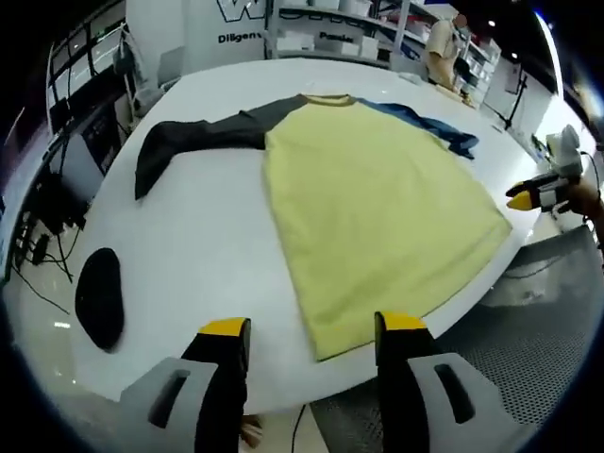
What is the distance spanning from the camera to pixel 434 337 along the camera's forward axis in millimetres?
126

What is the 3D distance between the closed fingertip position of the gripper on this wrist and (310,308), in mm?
19

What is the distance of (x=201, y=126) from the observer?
0.255m

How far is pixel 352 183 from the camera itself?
0.713 feet

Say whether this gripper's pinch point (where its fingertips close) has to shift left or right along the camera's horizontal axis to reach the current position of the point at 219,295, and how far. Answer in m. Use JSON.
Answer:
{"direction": "left", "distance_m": 0.066}

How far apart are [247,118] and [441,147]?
1.215ft

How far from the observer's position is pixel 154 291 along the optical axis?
0.435ft

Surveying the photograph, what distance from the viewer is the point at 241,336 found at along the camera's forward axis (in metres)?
0.083

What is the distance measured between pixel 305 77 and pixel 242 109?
1.106 ft

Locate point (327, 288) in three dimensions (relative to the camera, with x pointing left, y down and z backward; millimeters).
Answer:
(-17, 47, -149)

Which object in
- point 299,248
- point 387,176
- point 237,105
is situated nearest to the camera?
point 299,248

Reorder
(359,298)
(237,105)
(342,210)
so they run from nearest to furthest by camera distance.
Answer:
1. (359,298)
2. (342,210)
3. (237,105)

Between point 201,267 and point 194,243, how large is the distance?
0.088 feet

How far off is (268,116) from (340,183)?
19.1cm

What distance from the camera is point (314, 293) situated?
14.6 centimetres

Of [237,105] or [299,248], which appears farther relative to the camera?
[237,105]

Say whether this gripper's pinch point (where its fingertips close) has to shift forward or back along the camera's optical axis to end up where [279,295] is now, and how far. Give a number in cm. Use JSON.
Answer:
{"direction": "forward", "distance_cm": 2.1}

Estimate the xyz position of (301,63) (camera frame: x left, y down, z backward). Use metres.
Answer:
(0.022, -0.733, -0.681)

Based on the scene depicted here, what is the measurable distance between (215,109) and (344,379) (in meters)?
0.471

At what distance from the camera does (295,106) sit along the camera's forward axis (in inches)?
13.08

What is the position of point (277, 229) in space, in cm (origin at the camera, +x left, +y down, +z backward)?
(2.6, 0.3, -17.9)

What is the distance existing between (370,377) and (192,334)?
137mm

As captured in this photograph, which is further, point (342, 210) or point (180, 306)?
point (342, 210)

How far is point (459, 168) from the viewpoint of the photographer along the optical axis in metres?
0.280

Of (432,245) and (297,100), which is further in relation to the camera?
(297,100)

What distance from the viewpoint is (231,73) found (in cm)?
55.9

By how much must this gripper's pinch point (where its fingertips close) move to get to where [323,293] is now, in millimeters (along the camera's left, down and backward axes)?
(-15, 0, -23)
